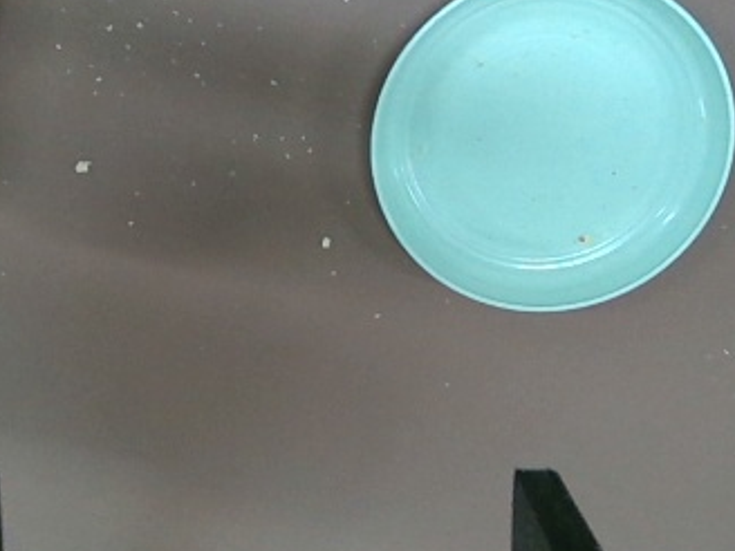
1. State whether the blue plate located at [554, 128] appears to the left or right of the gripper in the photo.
Right.
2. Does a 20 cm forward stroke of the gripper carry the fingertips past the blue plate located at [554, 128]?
No.
